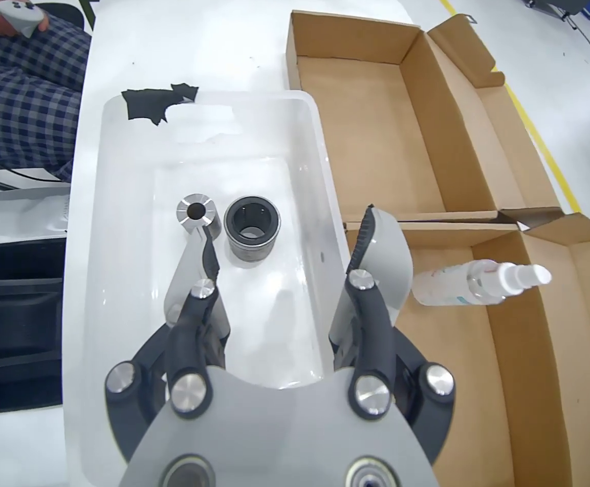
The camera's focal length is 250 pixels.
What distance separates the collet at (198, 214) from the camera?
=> 24.5 cm
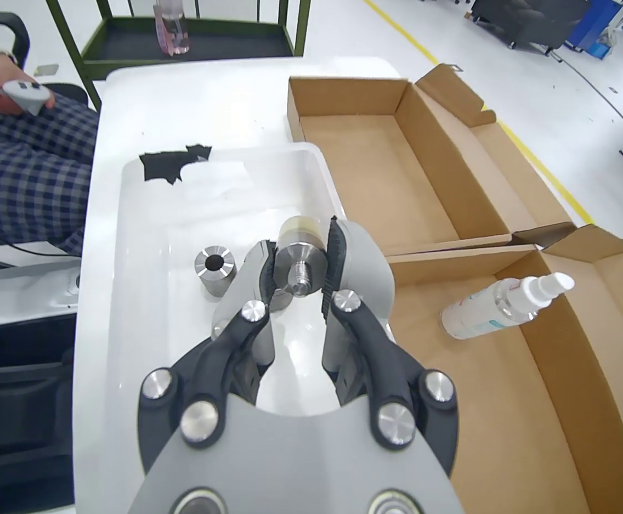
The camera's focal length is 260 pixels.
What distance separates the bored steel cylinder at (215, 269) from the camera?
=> 26.4 cm
